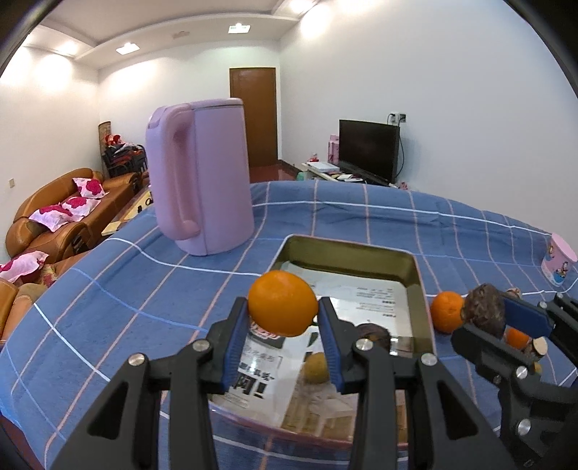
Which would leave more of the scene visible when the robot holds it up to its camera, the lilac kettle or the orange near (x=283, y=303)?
the orange
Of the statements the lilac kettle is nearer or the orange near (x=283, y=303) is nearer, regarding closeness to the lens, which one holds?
the orange is nearer
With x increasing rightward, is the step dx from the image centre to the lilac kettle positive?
no
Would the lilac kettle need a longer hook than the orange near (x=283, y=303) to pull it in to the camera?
yes
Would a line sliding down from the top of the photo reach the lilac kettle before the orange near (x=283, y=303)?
yes
